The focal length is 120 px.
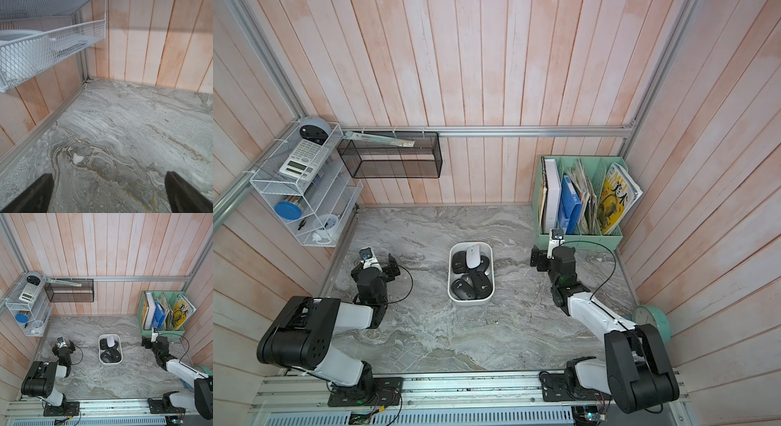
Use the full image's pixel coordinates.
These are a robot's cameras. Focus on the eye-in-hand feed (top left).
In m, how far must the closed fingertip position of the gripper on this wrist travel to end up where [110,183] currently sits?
0.11

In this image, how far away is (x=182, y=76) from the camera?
0.39 m

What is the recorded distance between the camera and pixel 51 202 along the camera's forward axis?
6.61 inches

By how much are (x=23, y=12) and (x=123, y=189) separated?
0.35 meters

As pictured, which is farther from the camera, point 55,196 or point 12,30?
point 12,30

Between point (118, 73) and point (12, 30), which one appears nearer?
point (12, 30)

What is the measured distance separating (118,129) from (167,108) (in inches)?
5.91

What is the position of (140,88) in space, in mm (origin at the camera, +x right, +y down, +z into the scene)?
(112, -54, 394)

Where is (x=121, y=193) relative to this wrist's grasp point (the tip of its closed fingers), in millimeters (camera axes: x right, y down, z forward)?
(20, 67, 78)

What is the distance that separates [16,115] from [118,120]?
0.25 metres

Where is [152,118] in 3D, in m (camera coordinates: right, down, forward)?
(0.112, 0.027, 0.286)

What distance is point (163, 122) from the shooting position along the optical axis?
27.3 centimetres

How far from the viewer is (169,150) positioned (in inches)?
8.68

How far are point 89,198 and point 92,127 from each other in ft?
0.43

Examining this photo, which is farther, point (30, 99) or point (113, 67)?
point (113, 67)

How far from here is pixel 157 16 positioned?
1.105 feet

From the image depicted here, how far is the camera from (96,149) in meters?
0.23

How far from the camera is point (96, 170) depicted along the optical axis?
0.20 metres

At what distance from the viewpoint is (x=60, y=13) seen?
0.33 m

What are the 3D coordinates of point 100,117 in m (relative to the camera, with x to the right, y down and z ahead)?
(-0.013, 0.026, 0.298)

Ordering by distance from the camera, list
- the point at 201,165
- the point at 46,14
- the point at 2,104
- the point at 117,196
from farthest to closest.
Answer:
1. the point at 46,14
2. the point at 2,104
3. the point at 201,165
4. the point at 117,196

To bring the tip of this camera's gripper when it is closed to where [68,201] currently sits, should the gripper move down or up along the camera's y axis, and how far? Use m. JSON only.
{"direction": "down", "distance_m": 0.075}

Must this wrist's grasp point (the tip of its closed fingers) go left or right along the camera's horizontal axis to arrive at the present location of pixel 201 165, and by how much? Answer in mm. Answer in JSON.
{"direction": "right", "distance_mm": 158}

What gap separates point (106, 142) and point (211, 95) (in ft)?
1.12

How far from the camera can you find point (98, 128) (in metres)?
0.27

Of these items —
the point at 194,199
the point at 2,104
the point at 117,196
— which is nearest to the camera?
the point at 194,199

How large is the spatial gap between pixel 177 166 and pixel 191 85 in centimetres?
30.2
